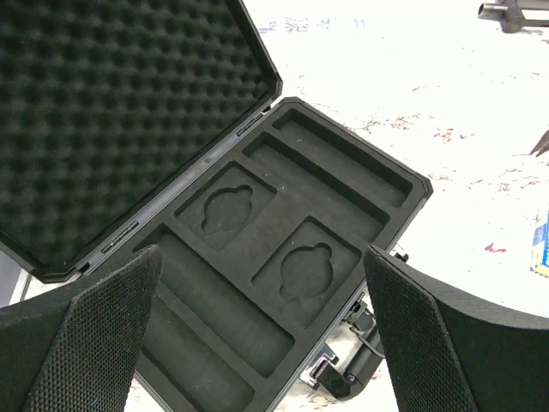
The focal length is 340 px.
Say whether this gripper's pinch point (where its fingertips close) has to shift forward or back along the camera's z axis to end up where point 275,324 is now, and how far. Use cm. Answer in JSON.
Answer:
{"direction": "forward", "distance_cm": 15.1}

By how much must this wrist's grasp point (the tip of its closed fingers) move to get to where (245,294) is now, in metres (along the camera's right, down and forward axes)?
(-0.022, 0.057, 0.152)

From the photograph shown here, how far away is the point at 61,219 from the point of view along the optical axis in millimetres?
309

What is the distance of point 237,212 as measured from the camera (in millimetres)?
359

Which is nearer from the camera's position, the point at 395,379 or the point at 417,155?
the point at 395,379

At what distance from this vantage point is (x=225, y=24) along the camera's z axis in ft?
1.23

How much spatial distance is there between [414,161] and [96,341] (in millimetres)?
428

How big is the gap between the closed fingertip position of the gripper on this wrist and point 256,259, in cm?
17.2

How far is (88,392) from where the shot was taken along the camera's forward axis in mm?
93

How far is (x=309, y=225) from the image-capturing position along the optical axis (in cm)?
34.4

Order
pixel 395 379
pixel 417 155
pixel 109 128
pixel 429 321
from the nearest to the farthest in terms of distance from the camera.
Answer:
pixel 429 321, pixel 395 379, pixel 109 128, pixel 417 155

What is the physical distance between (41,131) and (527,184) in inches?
21.55

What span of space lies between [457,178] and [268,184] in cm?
25.2

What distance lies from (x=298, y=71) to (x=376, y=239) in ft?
1.01

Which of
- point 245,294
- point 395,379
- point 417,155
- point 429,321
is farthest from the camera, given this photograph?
point 417,155

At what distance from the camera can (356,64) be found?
523mm

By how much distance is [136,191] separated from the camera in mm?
345

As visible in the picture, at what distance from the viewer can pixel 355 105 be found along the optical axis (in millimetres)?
485

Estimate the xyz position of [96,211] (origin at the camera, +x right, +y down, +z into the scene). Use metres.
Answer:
(-0.177, 0.001, 0.326)

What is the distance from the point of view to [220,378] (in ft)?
0.94

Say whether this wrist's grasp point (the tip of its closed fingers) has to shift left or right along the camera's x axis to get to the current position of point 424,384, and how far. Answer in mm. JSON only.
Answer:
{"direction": "right", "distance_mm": 47}

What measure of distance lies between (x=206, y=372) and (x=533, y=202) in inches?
16.95

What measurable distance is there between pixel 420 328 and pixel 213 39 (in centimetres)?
37.2

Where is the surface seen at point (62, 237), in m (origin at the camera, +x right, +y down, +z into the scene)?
(-0.201, 0.025, 0.310)

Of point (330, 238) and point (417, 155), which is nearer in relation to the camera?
point (330, 238)

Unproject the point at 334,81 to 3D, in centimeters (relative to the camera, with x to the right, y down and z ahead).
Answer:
(8.7, -19.3, 50.5)

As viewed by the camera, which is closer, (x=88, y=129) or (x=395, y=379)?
(x=395, y=379)
